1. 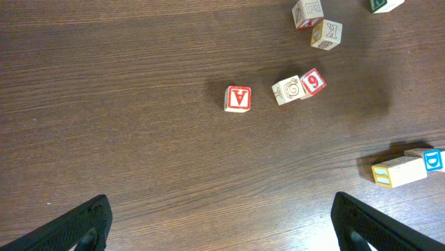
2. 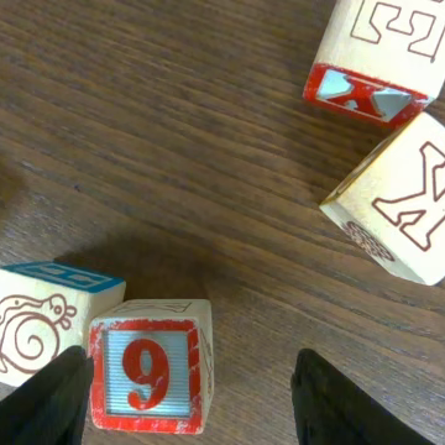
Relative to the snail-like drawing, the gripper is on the right.
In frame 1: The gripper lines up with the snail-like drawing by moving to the right.
